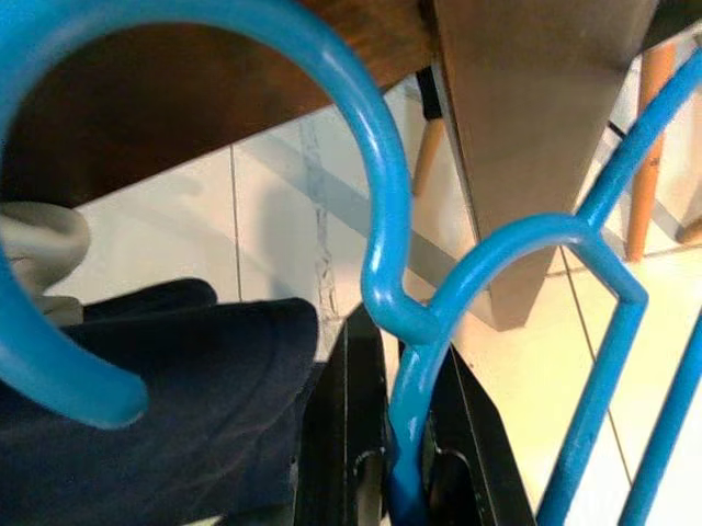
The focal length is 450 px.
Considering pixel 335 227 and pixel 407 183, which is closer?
pixel 407 183

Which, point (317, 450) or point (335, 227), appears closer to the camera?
point (317, 450)

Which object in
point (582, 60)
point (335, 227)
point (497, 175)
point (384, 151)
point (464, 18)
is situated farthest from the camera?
point (335, 227)

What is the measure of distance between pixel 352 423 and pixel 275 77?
3.15 inches

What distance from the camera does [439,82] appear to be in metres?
0.120

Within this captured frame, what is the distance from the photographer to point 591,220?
8.9 centimetres

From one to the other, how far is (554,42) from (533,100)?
0.022 meters

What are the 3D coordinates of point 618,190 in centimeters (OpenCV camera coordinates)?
(5.7, -1.4, 9.5)

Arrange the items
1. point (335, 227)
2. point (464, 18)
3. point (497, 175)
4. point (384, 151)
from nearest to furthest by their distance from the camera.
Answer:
point (384, 151) < point (464, 18) < point (497, 175) < point (335, 227)

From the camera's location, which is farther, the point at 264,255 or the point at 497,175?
the point at 264,255

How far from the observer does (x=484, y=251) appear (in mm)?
71

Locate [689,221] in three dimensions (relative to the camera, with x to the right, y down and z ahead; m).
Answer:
(0.556, -0.059, 0.728)

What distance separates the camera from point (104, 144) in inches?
4.62

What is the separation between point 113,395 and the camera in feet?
0.201

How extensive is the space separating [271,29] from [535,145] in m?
0.117

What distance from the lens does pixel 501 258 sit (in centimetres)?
7.1

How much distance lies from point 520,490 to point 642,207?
28.18 inches

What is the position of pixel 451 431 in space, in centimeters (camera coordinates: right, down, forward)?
(1.5, 2.7, 6.8)

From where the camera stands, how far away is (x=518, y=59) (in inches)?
4.12

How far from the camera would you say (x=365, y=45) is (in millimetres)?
99

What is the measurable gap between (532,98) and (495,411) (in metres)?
0.088

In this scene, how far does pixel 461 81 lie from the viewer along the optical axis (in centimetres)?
10.8
